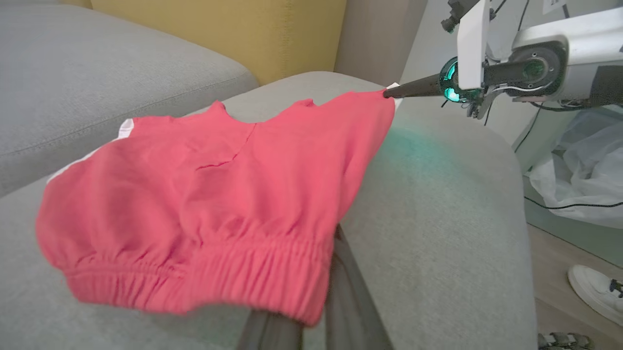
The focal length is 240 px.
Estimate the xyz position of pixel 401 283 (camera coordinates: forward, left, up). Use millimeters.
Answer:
(191, -72, -79)

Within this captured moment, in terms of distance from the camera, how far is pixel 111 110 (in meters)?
0.394

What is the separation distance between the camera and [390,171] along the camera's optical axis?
291 millimetres

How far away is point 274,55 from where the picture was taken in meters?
0.626

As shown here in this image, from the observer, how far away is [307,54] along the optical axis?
669mm

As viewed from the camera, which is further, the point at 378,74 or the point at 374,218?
the point at 378,74

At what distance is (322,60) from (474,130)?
1.645 ft

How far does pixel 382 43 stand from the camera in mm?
745

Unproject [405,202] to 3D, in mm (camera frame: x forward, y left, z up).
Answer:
(257, -101, -18)

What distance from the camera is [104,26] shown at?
28.82 inches

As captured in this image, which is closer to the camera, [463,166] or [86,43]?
[463,166]

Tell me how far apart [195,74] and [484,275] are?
61.6 centimetres

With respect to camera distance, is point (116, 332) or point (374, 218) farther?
point (374, 218)

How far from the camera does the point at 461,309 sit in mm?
184

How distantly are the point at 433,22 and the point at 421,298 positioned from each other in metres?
1.001

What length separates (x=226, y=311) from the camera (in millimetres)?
159

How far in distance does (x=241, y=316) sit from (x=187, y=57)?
64.8cm

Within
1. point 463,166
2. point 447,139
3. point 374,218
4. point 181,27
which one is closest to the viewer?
point 374,218

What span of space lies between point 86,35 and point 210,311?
891 millimetres

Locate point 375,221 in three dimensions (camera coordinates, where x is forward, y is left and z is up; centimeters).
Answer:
(23.1, -6.2, -3.5)

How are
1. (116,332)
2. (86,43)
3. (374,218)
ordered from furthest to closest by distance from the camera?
(86,43) > (374,218) > (116,332)

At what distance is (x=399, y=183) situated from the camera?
0.913 ft

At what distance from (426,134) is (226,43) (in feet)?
2.006
